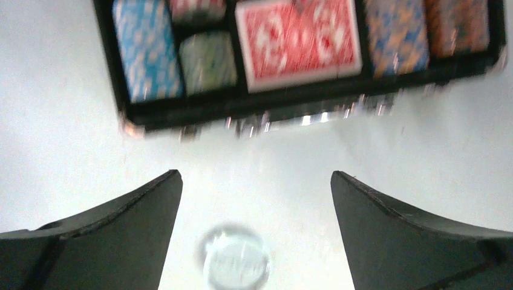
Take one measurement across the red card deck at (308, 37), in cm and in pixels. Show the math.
Actual size ≈ 9.0 cm
Opposite edges: (242, 47), (356, 31)
Size in the image = sqrt((356 - 242)^2 + (47 - 31)^2) = 115 px
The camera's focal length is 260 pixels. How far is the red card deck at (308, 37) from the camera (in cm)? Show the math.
Distance = focal length * actual size / size in the image = 260 * 9.0 / 115 = 20.3 cm
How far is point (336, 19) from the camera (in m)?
0.199
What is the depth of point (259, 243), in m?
0.252
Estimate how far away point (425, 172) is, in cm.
24.6
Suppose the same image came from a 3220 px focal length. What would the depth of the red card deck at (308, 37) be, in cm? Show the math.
Distance = focal length * actual size / size in the image = 3220 * 9.0 / 115 = 252.0 cm
